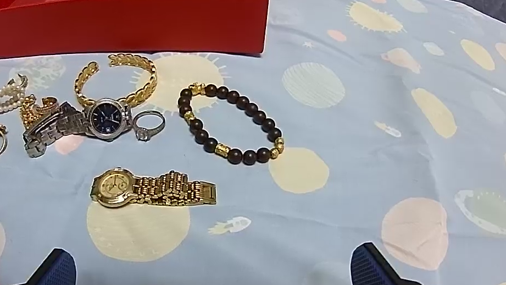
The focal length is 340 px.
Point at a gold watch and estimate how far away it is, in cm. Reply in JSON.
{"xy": [153, 189], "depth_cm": 16.9}
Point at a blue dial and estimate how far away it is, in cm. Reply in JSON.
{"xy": [106, 118], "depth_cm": 19.4}
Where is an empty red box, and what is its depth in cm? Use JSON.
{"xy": [128, 23], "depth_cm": 23.4}
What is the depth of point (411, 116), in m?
0.213
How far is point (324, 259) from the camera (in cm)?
15.0
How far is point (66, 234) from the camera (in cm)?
15.6
